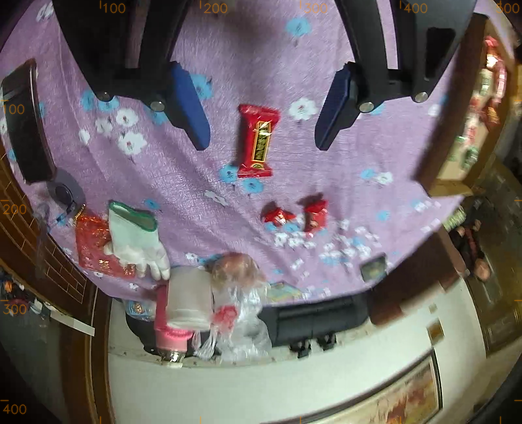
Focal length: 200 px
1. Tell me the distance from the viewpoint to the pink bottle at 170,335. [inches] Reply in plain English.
In this image, the depth of the pink bottle at 170,335 is roughly 11.5 inches.
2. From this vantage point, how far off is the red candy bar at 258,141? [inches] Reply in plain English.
By my estimate, the red candy bar at 258,141 is 6.6 inches from the camera.
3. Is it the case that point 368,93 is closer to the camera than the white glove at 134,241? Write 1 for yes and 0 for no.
1
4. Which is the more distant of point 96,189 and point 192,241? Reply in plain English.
Of point 96,189 and point 192,241, the camera is farther from point 192,241.
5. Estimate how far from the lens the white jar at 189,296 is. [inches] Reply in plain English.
The camera sees the white jar at 189,296 at a depth of 10.9 inches.
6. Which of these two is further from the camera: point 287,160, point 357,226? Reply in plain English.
Of the two, point 287,160 and point 357,226, the farther is point 357,226.
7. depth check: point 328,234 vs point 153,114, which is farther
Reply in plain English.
Of point 328,234 and point 153,114, the more remote from the camera is point 328,234.
